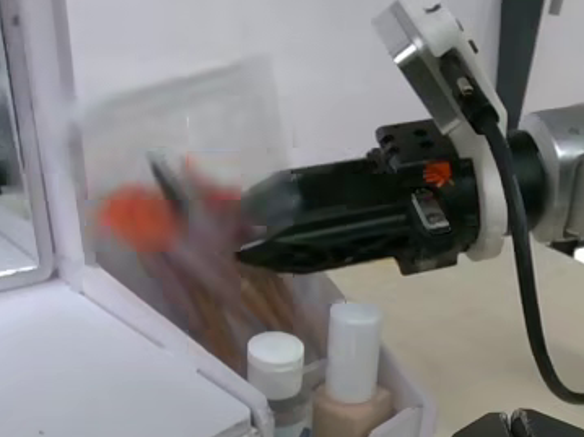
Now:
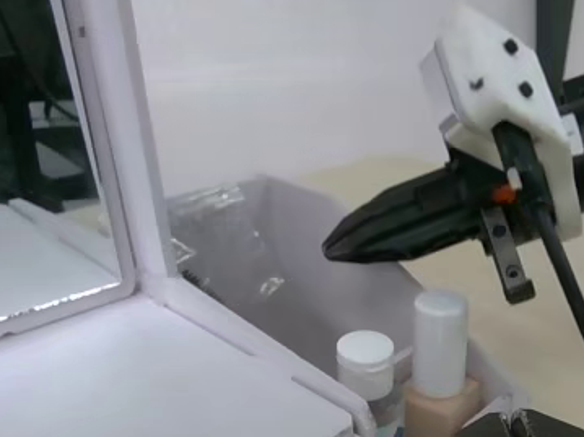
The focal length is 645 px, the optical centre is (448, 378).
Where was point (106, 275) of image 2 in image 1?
[24, 258]
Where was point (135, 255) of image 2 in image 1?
[55, 241]
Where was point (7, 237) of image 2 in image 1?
out of view
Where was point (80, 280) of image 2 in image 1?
out of view
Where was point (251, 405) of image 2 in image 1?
[153, 392]
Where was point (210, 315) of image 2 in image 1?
[125, 306]
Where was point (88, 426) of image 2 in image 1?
out of view
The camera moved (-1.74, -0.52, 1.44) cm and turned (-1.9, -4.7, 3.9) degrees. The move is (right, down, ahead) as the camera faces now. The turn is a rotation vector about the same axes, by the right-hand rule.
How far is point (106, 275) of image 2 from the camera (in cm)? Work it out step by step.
Match in image 1: (24, 258)
Lens distortion: too large to triangulate
Estimated depth ≈ 26.2 cm
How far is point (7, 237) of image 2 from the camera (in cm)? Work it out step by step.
Match in image 1: out of view, so can't triangulate
Estimated depth ≈ 27.6 cm
